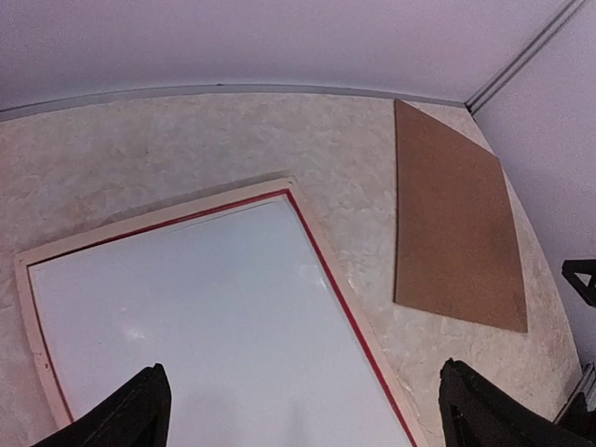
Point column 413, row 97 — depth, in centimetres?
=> 63.6 cm
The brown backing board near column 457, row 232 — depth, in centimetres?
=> 49.2 cm
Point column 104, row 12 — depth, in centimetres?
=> 28.3 cm
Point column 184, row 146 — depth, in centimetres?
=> 38.5 cm
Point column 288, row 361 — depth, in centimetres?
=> 31.9 cm
